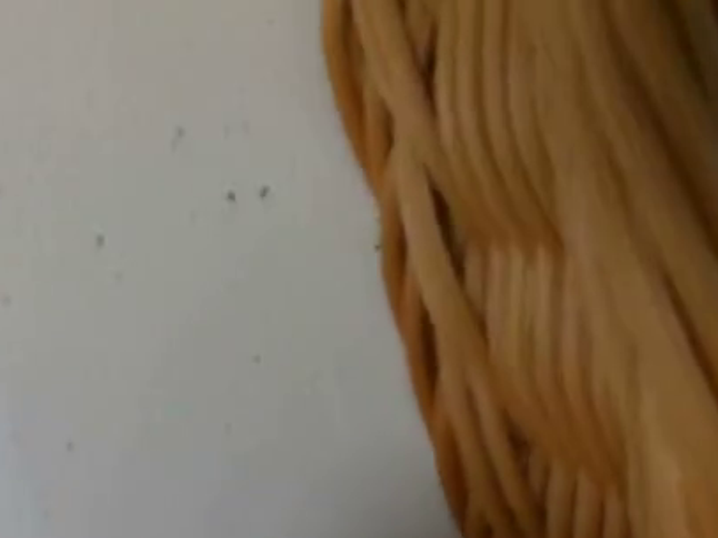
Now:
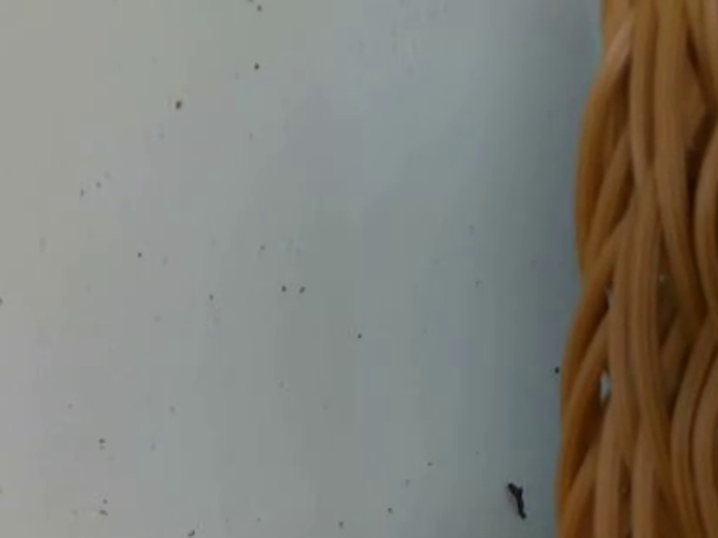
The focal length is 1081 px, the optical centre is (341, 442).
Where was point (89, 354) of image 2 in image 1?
out of view
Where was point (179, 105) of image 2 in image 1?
out of view
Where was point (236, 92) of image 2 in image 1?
out of view
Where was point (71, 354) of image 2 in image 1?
out of view
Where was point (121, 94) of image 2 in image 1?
out of view
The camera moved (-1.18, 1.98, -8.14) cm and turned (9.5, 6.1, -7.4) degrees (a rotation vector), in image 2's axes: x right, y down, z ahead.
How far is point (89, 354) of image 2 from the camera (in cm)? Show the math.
Match in image 1: out of view, so can't triangulate
Depth by eye ≈ 17.7 cm
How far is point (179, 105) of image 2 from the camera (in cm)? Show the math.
Match in image 1: out of view, so can't triangulate
Depth by eye ≈ 18.3 cm
